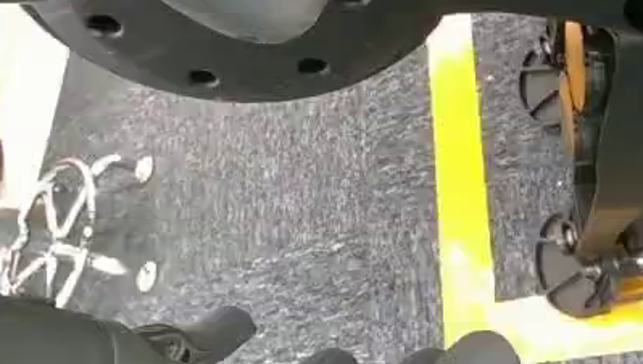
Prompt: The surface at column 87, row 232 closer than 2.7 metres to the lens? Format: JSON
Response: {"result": true}

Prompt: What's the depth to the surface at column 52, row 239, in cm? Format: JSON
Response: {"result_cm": 131.6}

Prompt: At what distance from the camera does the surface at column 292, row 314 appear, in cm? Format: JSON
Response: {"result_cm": 88.3}

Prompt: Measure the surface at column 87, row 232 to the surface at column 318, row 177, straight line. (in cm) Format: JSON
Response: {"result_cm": 52.8}

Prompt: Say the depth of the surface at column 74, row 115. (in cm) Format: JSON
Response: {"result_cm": 142.6}

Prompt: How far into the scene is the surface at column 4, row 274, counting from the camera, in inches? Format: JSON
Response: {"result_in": 53.4}

